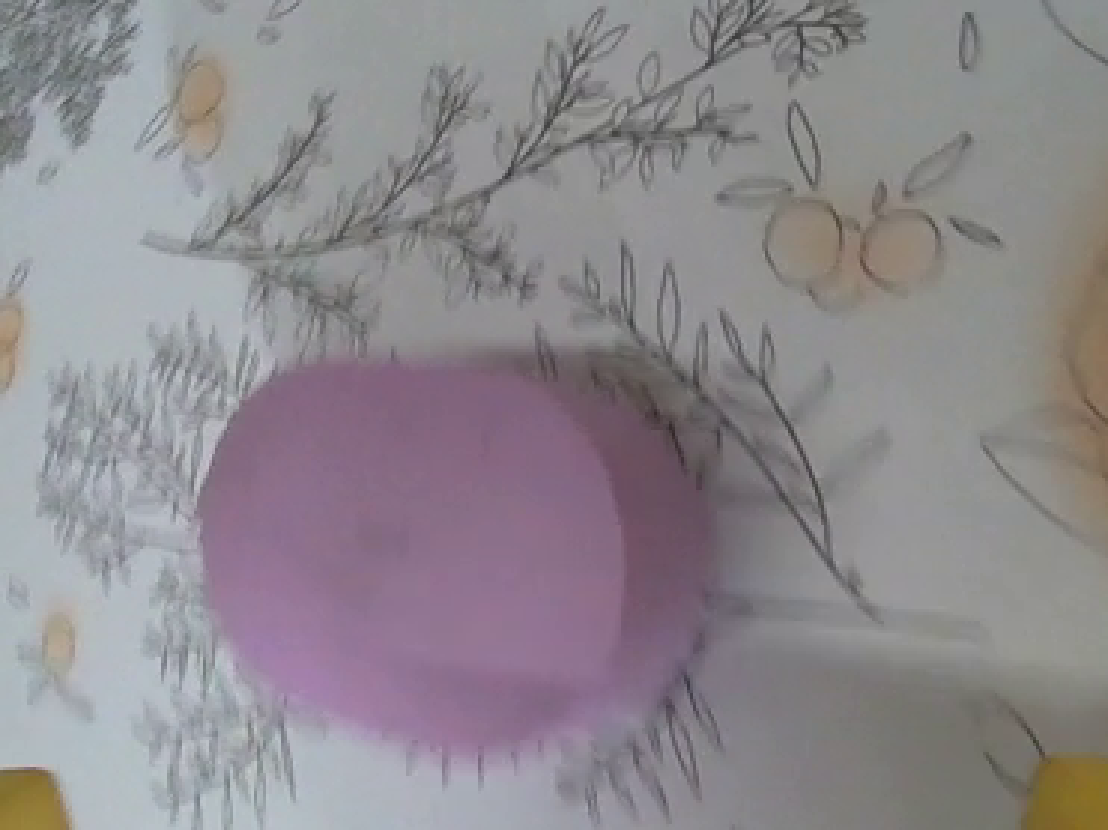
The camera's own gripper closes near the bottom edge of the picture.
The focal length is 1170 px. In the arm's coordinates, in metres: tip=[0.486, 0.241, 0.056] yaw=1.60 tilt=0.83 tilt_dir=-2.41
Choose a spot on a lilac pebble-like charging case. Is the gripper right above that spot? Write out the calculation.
Lilac pebble-like charging case: at (452, 553)
Where the gripper would land: (752, 758)
Gap right in the picture ≈ -0.018 m
Gap up in the picture ≈ 0.023 m
Picture right, in the arm's axes = (cos(yaw), sin(yaw)) = (cos(1.60), sin(1.60)) = (-0.029, 1.000)
Picture up, in the arm's axes = (-sin(yaw), cos(yaw)) = (-1.000, -0.029)
Move = gap right × picture right + gap up × picture up = -0.018 × (-0.029, 1.000) + 0.023 × (-1.000, -0.029) = (-0.022, -0.019) m
Goal = tip + move = (0.486, 0.241) + (-0.022, -0.019) = (0.464, 0.222) m
Distance to move = √((-0.022)² + (-0.019)²) = 0.029 m
Lined up (within 0.02 m)? 0.029 ≥ 0.02, so no
